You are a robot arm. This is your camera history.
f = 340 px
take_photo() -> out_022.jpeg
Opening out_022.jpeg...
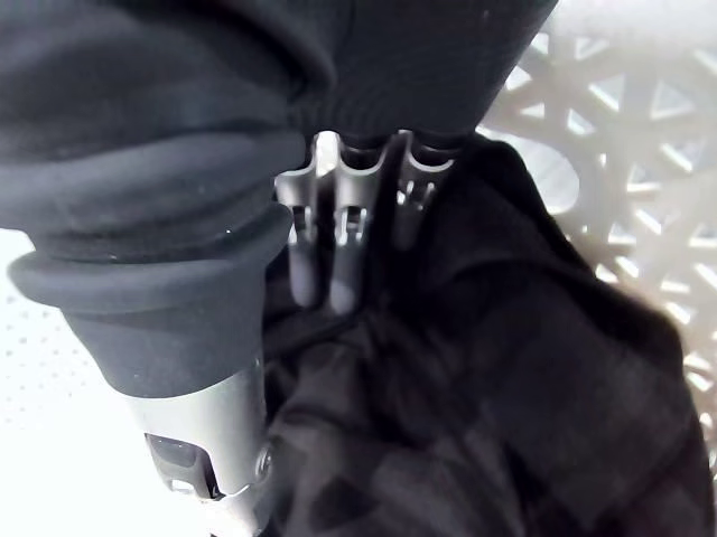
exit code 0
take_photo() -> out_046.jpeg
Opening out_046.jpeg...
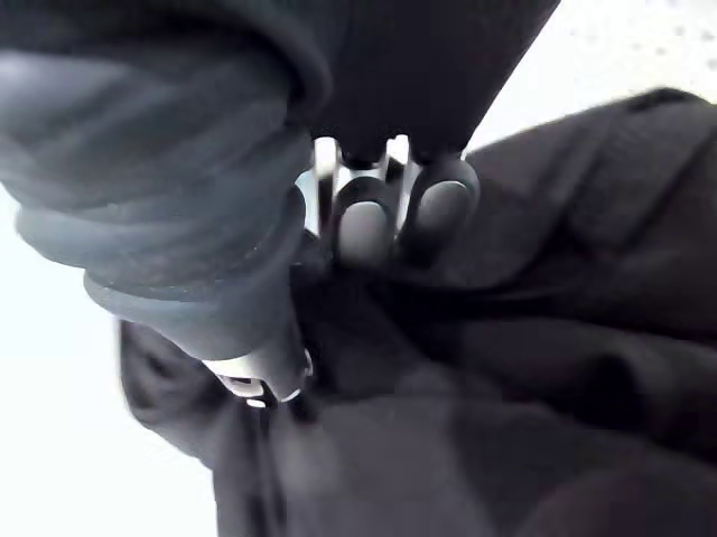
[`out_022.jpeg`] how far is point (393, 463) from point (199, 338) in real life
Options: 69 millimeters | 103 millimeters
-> 103 millimeters
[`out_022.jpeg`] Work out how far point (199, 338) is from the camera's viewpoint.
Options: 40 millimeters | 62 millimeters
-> 62 millimeters
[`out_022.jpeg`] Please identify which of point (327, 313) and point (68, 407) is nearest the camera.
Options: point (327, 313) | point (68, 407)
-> point (327, 313)
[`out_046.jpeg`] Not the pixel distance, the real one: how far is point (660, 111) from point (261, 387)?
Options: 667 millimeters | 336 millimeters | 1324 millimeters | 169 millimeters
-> 169 millimeters
